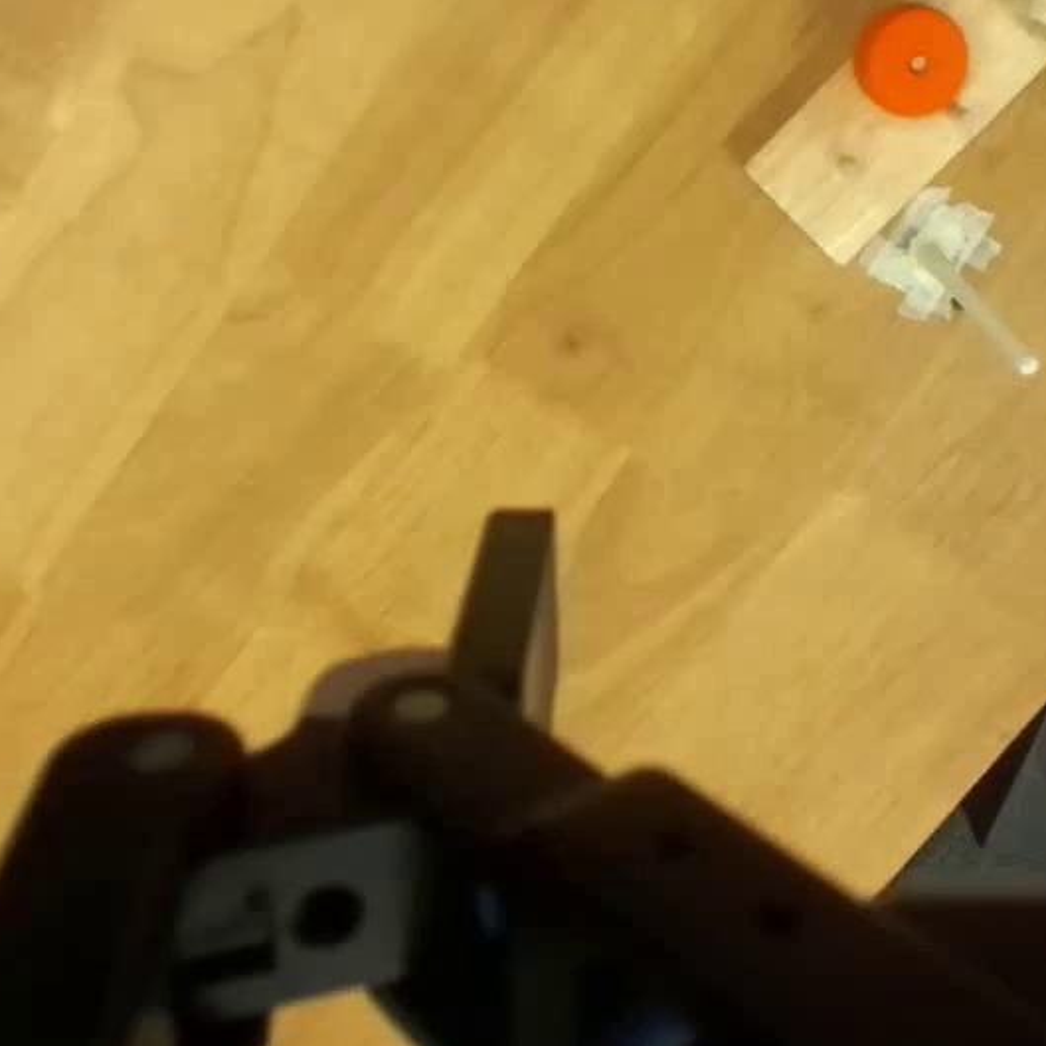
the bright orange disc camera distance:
49.3 centimetres.
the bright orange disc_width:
3.9 centimetres.
